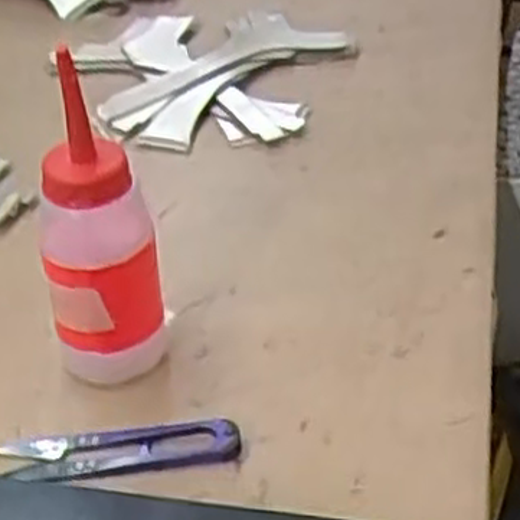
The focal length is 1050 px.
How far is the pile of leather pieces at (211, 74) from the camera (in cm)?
72.5
